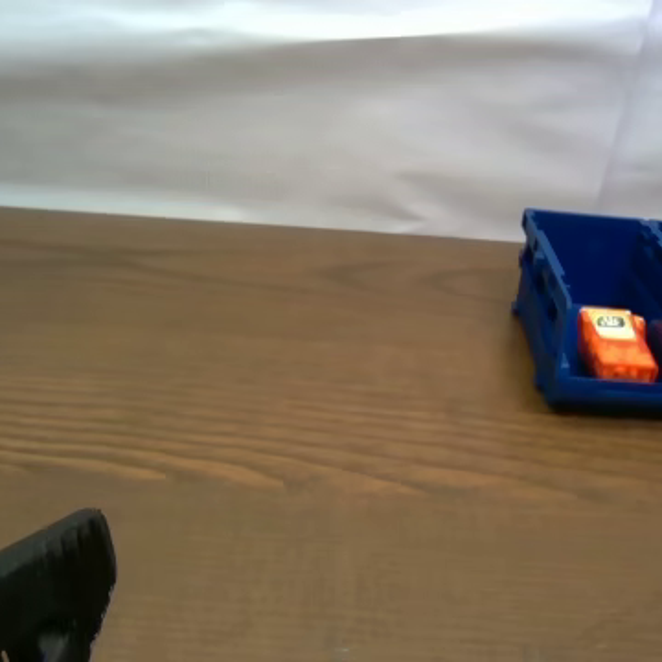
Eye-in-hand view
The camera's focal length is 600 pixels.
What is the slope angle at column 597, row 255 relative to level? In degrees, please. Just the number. 86
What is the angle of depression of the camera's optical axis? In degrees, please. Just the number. 33
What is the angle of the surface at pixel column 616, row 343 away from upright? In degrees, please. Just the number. 76
